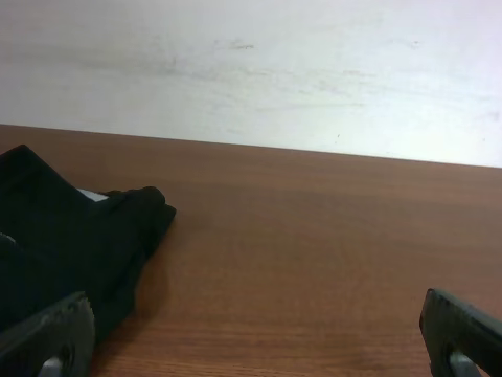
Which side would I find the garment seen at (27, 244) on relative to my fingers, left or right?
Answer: left
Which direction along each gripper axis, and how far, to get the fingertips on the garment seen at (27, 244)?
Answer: 22.4 centimeters left, 11.8 centimeters down, 19.6 centimeters forward
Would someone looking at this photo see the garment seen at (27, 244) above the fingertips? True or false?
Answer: true
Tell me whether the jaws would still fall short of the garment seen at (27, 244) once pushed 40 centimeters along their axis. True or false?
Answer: false
